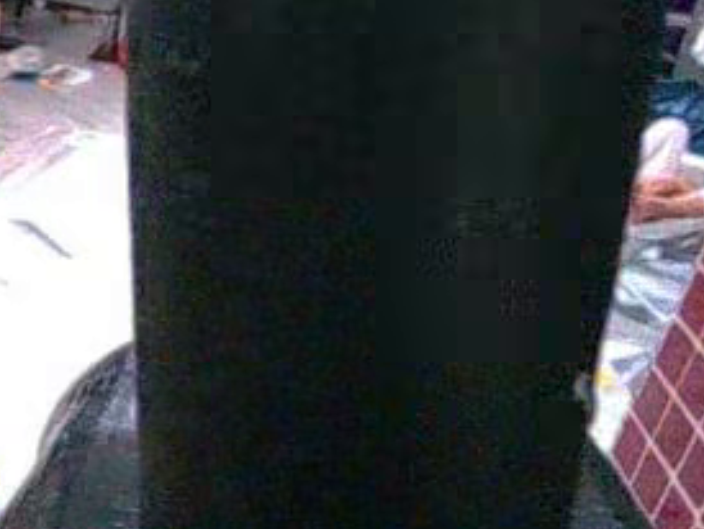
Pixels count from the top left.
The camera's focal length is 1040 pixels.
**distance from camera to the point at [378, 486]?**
roughly 2.1 inches

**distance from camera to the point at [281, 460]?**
roughly 2.1 inches

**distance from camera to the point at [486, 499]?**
roughly 2.2 inches

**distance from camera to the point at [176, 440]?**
roughly 2.2 inches

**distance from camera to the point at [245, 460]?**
roughly 2.1 inches

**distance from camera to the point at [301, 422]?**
roughly 2.1 inches

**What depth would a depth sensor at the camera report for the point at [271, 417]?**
roughly 2.1 inches

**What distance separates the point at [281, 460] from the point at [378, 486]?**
roughly 0.2 inches

